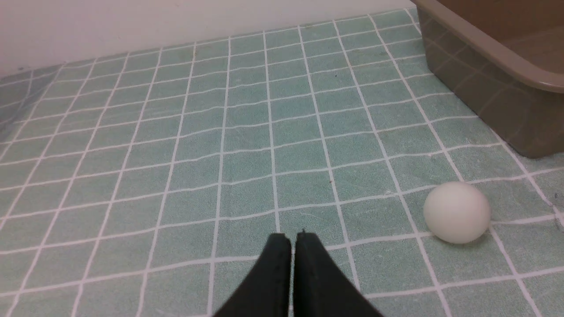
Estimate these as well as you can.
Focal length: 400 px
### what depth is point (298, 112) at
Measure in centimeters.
40.3cm.

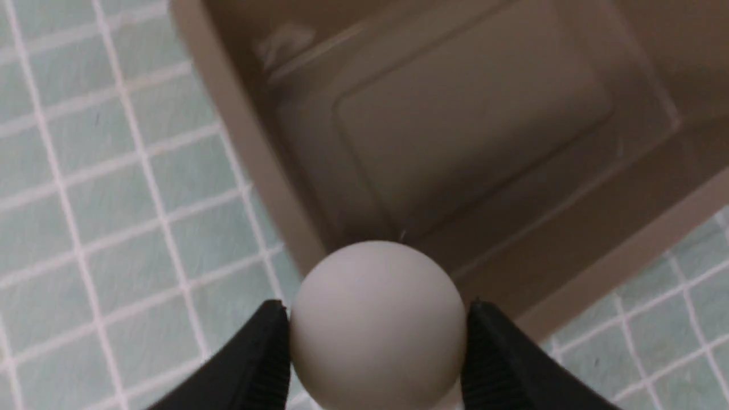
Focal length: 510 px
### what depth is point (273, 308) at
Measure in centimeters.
10.9cm.

